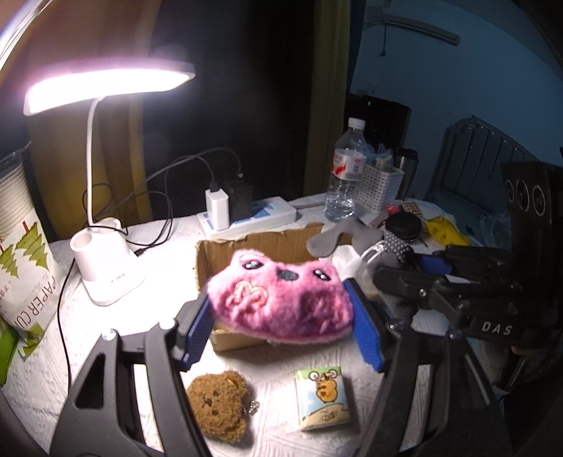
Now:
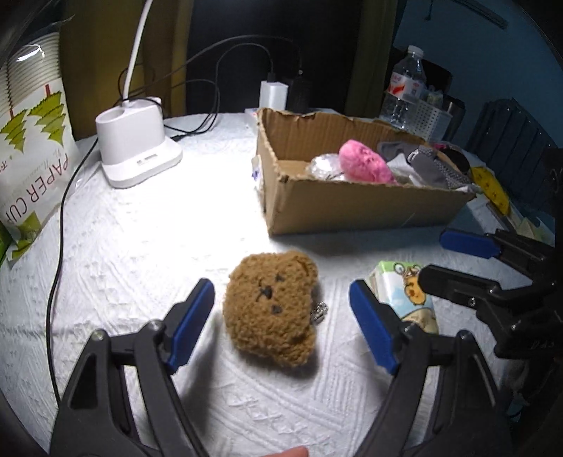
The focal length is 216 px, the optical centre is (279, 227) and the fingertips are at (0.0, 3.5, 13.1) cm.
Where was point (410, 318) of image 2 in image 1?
[319, 412]
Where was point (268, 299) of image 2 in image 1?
[209, 406]
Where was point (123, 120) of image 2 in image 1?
[92, 246]
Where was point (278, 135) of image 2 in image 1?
[218, 259]
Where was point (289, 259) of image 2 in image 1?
[223, 379]
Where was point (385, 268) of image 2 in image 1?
[301, 376]
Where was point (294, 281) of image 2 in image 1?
[225, 394]
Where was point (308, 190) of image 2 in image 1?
[228, 336]
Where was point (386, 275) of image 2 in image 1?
[302, 382]
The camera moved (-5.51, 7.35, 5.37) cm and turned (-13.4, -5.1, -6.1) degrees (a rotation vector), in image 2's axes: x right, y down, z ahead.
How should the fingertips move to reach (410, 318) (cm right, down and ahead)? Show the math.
Same point in image 1: (319, 412)
Lens distortion: too large to triangulate
Depth ≈ 11.7 cm
Right of the camera ≈ 8.9 cm
Down from the camera ≈ 6.2 cm
Offset = (right, down, depth) - fingertips = (8.9, 6.2, 11.7) - (0.0, 3.5, 13.1) = (8.9, 2.7, -1.4) cm
Would closing now pinch that exact spot? no
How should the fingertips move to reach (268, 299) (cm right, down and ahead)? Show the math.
Same point in image 1: (209, 406)
Lens distortion: too large to triangulate
Depth ≈ 11.4 cm
Right of the camera ≈ -0.6 cm
Down from the camera ≈ 4.0 cm
Offset = (right, down, depth) - fingertips = (-0.6, 4.0, 11.4) - (0.0, 3.5, 13.1) = (-0.6, 0.5, -1.7) cm
Would closing now pinch that exact spot? yes
